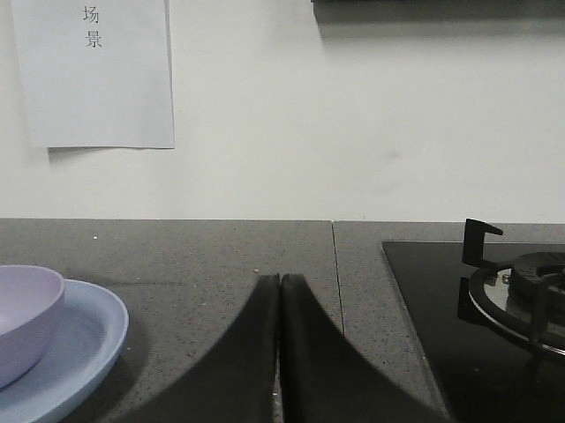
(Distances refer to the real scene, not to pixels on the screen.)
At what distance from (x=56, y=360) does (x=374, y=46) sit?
0.533 meters

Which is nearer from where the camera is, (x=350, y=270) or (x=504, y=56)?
(x=350, y=270)

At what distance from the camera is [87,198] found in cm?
69.4

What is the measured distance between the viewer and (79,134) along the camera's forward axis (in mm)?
664

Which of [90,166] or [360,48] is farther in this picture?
[90,166]

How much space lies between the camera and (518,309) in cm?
37.6

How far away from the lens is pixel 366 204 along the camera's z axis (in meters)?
0.675

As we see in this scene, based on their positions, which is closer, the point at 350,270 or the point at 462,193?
the point at 350,270

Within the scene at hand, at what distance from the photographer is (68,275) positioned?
49.3 cm

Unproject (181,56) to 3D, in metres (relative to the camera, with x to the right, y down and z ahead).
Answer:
(-0.147, -0.203, 0.635)

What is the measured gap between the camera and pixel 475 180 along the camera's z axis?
2.150 ft

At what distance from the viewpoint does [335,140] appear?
65.3 centimetres

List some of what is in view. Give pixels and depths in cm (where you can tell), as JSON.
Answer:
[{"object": "burner grate", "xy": [522, 291], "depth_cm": 38.1}, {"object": "black glass hob", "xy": [459, 334]}, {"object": "plate", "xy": [79, 348], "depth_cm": 32.8}]

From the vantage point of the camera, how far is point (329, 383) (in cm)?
6.9

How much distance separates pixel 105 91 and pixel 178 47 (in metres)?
0.127

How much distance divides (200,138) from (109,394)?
429mm

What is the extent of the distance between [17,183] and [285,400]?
73.4cm

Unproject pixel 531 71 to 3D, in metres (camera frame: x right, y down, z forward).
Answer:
(0.344, -0.175, 0.615)
